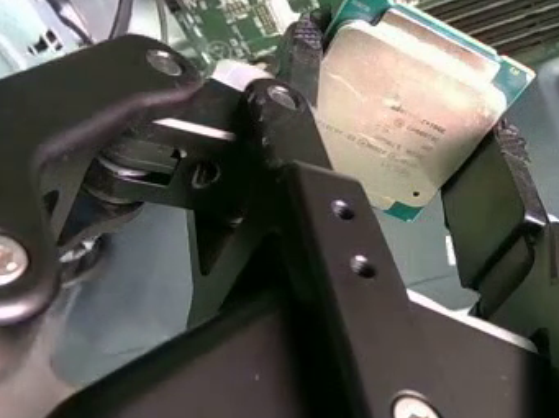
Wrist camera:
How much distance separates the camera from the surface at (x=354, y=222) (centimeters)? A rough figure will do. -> About 9 cm
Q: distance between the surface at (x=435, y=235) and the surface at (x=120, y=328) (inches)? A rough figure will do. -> About 6 in
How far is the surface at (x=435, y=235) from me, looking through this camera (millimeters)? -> About 258 mm
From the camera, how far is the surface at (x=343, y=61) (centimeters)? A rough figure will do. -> About 14 cm
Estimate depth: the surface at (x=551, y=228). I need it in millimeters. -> About 122 mm
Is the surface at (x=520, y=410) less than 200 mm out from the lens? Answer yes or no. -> Yes
